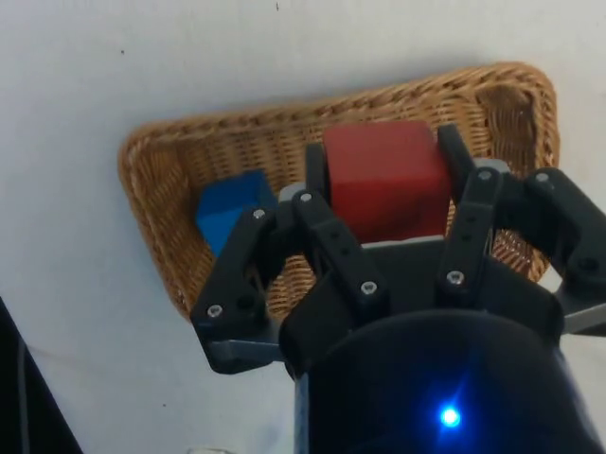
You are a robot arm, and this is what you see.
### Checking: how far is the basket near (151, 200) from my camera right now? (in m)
0.416 m

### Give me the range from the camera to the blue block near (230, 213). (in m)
0.412 m

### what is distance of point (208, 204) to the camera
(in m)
0.429 m

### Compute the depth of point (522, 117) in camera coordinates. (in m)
0.393 m

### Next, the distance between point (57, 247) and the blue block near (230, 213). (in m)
0.198 m

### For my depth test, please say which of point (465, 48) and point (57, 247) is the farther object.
Point (57, 247)

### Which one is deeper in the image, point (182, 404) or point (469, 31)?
Point (182, 404)

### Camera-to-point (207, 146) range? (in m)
0.440 m

